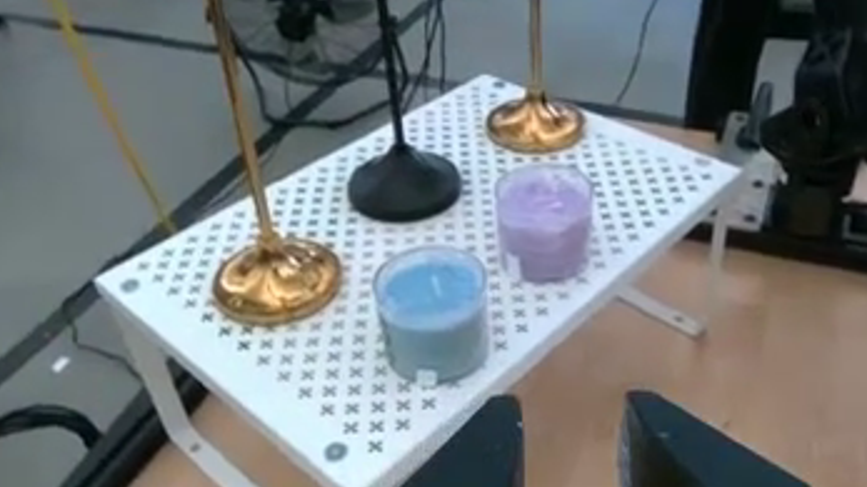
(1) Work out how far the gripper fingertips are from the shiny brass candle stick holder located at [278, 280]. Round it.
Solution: I estimate 33 centimetres.
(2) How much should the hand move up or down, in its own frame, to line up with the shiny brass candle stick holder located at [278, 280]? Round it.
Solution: Go 9 centimetres down.
